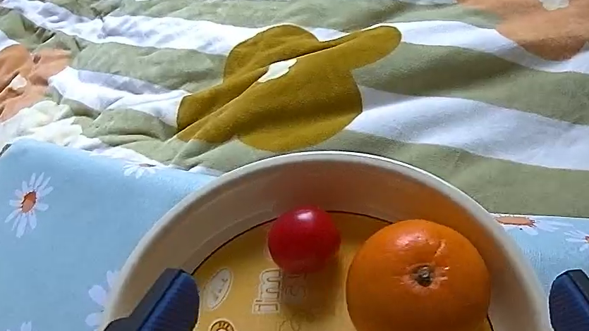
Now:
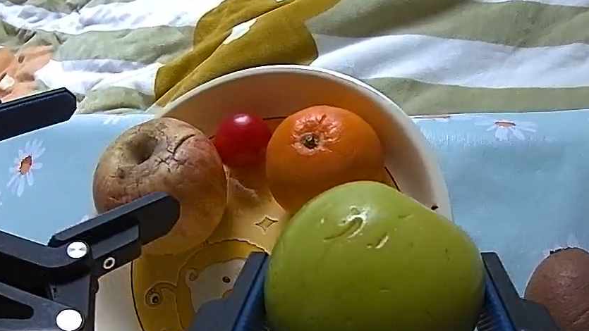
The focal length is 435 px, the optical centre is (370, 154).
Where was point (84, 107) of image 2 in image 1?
[98, 127]
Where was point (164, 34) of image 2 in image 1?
[192, 60]
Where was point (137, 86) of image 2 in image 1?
[158, 114]
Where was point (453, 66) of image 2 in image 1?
[506, 139]
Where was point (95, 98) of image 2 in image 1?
[111, 118]
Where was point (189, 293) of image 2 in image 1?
out of view
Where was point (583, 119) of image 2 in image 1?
out of view
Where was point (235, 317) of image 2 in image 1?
on the gripper
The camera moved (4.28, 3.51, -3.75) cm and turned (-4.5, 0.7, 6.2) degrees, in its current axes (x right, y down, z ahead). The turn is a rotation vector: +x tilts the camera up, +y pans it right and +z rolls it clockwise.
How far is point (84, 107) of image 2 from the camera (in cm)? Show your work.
Match in image 1: (98, 127)
Lens distortion: too large to triangulate
Depth by eye ≈ 58.8 cm
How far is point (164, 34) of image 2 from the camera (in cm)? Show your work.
Match in image 1: (192, 60)
Lens distortion: too large to triangulate
Depth by eye ≈ 62.8 cm
